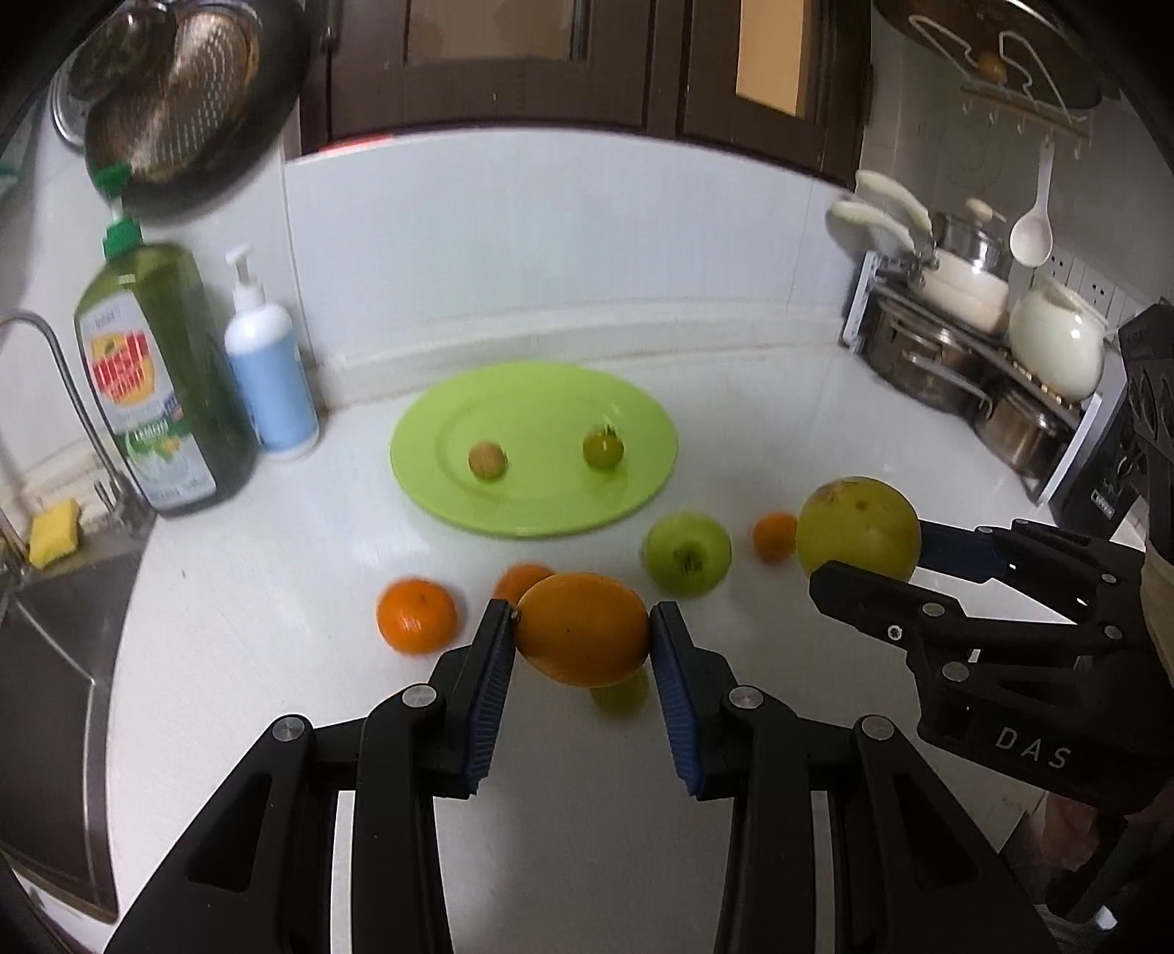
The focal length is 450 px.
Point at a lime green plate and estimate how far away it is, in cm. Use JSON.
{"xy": [536, 409], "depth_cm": 38.8}
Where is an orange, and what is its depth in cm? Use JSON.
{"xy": [580, 630], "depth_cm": 10.6}
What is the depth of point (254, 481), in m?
0.31
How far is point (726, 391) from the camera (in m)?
0.45
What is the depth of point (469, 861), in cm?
14.4
